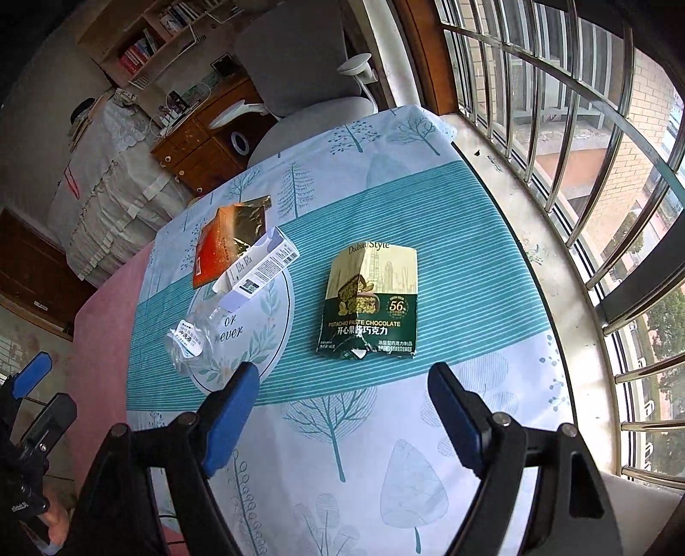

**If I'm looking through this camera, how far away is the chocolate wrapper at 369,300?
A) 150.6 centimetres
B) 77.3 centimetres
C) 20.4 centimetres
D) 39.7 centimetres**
C) 20.4 centimetres

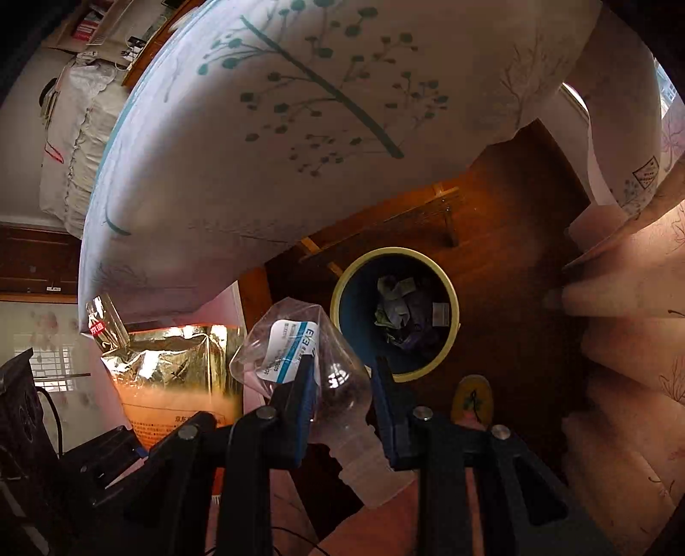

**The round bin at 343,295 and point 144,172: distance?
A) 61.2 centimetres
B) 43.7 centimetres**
B) 43.7 centimetres

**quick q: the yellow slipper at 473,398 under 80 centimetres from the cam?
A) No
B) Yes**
B) Yes

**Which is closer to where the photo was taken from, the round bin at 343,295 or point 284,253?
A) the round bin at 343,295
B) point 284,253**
A) the round bin at 343,295

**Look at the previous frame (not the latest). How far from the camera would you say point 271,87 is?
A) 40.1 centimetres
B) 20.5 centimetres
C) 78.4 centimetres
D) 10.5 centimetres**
C) 78.4 centimetres

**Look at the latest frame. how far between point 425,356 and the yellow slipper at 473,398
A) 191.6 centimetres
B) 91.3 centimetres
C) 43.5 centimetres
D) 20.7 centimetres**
D) 20.7 centimetres

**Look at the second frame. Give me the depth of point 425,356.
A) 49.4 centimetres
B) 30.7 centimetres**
A) 49.4 centimetres

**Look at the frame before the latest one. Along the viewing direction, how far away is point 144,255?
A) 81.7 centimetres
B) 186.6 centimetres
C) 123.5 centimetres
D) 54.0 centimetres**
A) 81.7 centimetres

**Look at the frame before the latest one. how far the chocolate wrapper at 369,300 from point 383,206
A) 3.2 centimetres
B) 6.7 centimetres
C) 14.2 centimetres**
C) 14.2 centimetres

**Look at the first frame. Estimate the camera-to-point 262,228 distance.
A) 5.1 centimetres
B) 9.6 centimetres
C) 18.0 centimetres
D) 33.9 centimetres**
D) 33.9 centimetres

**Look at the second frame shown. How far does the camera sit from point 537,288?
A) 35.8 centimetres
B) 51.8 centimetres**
B) 51.8 centimetres

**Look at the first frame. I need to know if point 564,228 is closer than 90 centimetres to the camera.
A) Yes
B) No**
A) Yes

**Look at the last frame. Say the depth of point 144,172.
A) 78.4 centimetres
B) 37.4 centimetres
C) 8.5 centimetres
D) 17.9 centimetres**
C) 8.5 centimetres

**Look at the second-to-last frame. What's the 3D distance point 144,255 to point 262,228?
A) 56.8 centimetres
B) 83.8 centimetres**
B) 83.8 centimetres

